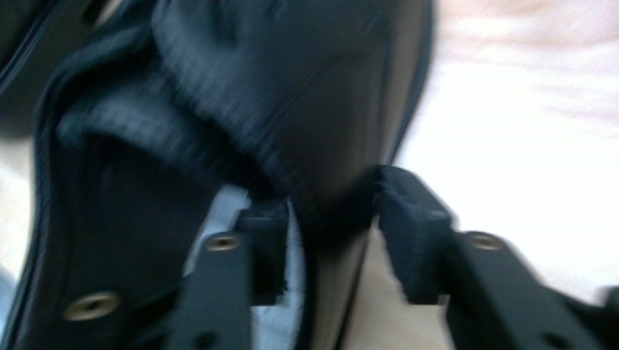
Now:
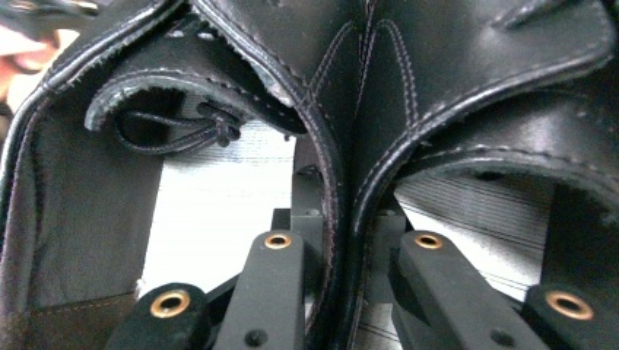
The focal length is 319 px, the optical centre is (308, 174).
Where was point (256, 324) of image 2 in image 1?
on the gripper
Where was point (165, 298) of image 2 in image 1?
on the gripper
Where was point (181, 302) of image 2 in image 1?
on the gripper
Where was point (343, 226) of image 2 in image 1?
moved
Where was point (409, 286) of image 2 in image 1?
on the gripper
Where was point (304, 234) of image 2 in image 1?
on the gripper
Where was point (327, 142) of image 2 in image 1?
moved
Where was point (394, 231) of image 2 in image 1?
on the gripper
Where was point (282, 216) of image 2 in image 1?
on the gripper
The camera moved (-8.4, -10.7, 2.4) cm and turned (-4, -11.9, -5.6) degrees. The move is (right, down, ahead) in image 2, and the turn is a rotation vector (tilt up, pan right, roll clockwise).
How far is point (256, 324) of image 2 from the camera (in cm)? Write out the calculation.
Match in image 1: it moves with the camera, so can't triangulate
Depth: about 5.2 cm
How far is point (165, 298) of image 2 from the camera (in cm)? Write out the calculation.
Match in image 1: it moves with the camera, so can't triangulate
Depth: about 6.0 cm
